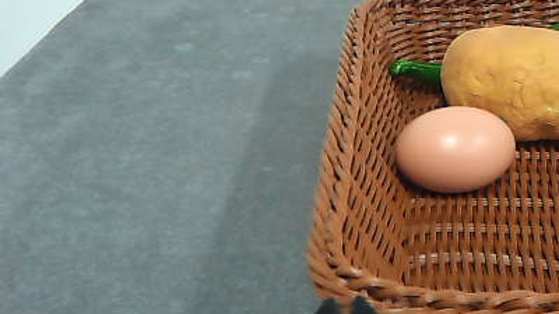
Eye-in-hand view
check: width of the egg < 10 cm?
Yes

